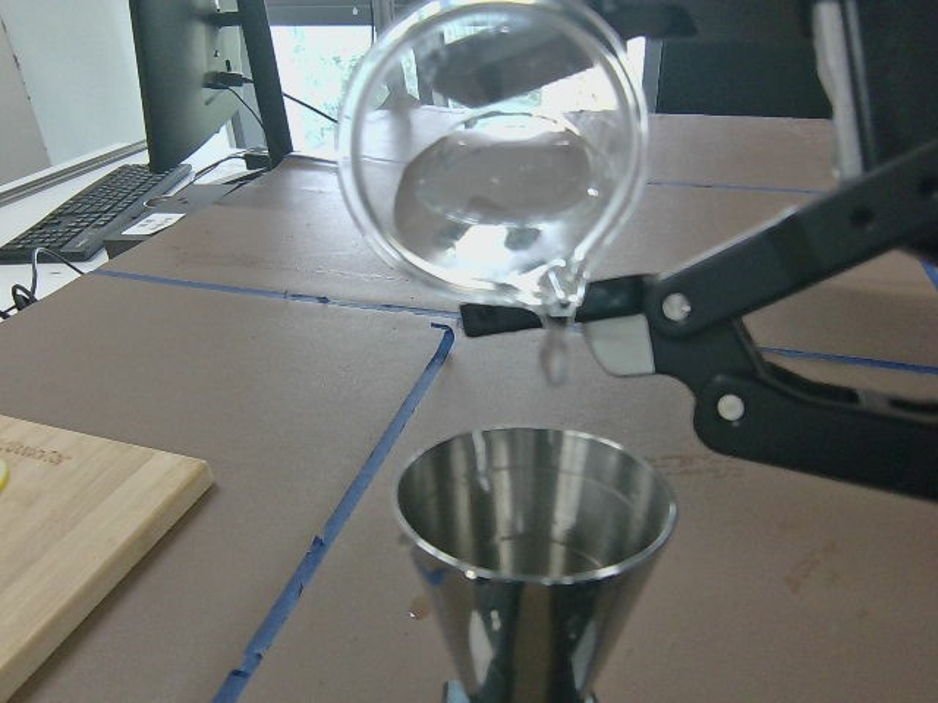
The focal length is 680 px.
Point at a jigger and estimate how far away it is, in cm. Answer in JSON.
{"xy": [535, 527], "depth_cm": 19.7}
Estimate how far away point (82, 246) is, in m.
0.976
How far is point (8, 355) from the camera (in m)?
0.555
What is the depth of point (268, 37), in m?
1.029
